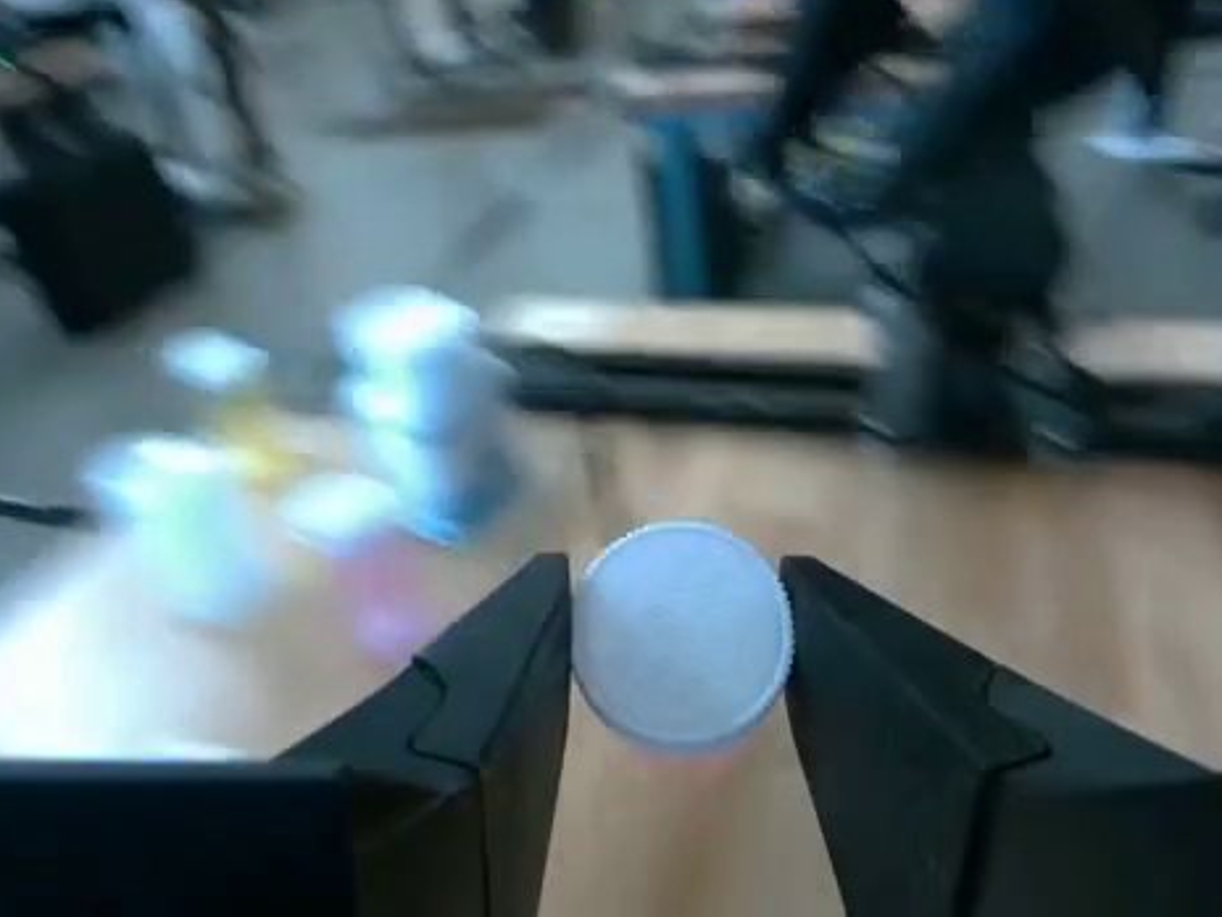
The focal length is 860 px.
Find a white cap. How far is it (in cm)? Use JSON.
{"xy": [680, 636], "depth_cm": 9.9}
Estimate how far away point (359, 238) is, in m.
3.437
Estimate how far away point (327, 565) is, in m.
0.324
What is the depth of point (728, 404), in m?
0.617
